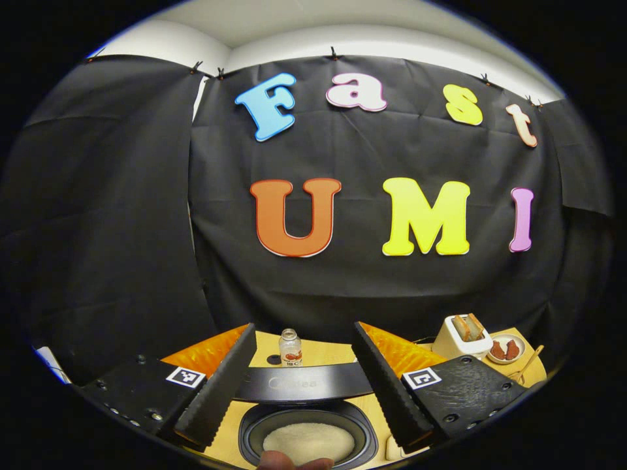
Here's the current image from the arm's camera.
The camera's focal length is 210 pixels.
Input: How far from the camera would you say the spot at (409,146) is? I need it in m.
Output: 0.626 metres.
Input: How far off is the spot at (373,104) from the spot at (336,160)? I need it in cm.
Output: 30.7 centimetres.
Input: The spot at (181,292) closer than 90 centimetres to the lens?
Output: Yes.
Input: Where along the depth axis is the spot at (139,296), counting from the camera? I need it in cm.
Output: 50.3 centimetres.
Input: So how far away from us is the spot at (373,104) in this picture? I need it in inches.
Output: 24.3 inches.
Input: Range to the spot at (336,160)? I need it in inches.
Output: 27.2 inches.
